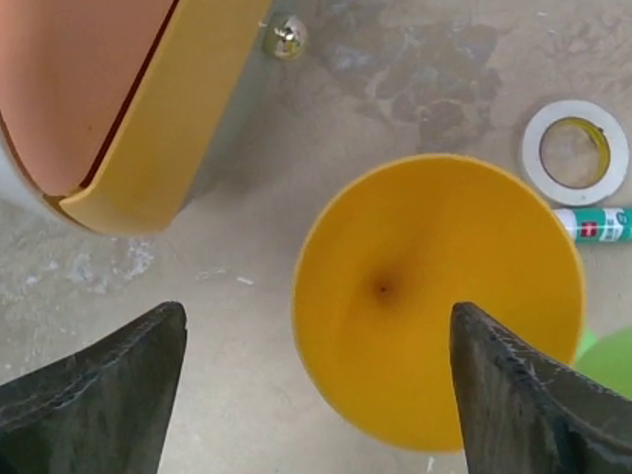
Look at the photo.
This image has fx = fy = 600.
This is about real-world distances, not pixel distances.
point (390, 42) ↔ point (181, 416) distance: 0.239 metres
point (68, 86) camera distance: 0.132 metres
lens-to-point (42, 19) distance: 0.115 metres
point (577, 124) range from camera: 0.335 metres
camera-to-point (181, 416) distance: 0.322 metres
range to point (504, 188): 0.172 metres
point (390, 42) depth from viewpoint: 0.342 metres
